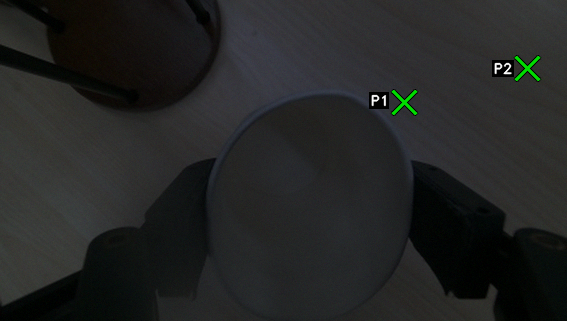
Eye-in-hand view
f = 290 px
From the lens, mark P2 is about 17.4 cm away.
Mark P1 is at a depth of 17.8 cm.
